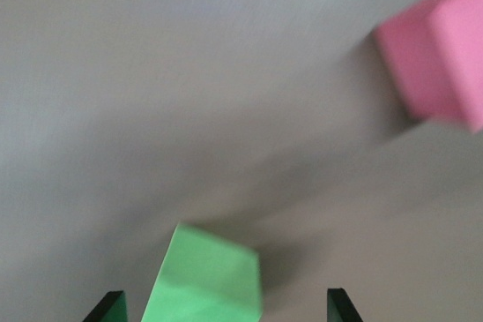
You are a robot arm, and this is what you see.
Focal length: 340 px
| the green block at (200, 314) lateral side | left |
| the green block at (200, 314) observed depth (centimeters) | 18 |
